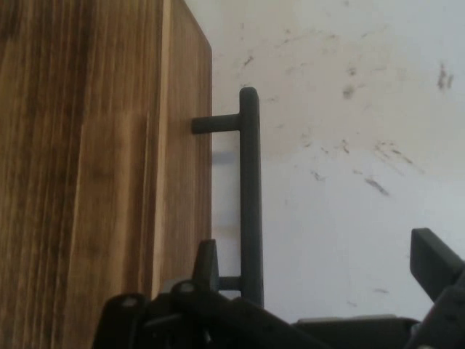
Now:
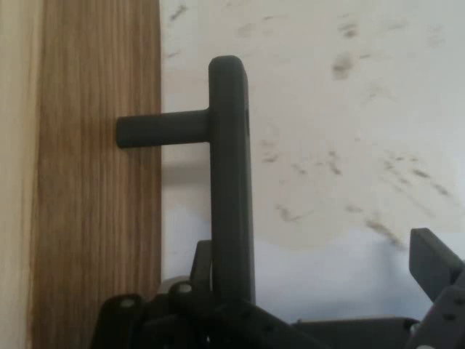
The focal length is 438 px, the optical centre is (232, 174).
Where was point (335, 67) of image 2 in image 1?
[344, 92]
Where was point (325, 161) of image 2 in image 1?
[340, 145]
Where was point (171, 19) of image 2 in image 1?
[244, 64]
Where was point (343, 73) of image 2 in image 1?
[348, 95]
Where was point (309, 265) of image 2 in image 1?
[331, 205]
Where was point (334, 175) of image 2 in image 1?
[345, 153]
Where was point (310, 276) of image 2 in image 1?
[332, 212]
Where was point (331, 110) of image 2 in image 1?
[343, 116]
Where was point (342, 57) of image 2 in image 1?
[348, 86]
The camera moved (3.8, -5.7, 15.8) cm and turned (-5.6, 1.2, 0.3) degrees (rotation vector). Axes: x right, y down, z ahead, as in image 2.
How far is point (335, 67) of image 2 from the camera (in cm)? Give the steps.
Match in image 1: (344, 92)
Lens distortion: small
Without the rotation = (344, 92) rotated by (5.6, -1.2, -0.3) degrees = (336, 47)
Disparity in y = 47 - 67 = -20 px
Pixels from centre = 47 - 174 = -127 px
Depth = (focal length × move down - pixels from centre × move ahead) / disparity = (438 × (-5.7) - (-127) × 15.8) / (-20) = (-2496.6 - (-2006.6)) / (-20) = -490 / (-20) = 24.5 cm
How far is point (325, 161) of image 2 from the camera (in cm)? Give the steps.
Match in image 1: (340, 145)
Lens distortion: small
Without the rotation = (340, 145) rotated by (5.6, -1.2, -0.3) degrees = (331, 101)
Disparity in y = 101 - 161 = -60 px
Pixels from centre = 101 - 174 = -73 px
Depth = (focal length × move down - pixels from centre × move ahead) / disparity = (438 × (-5.7) - (-73) × 15.8) / (-60) = (-2496.6 - (-1153.4)) / (-60) = -1343.2 / (-60) = 22.4 cm
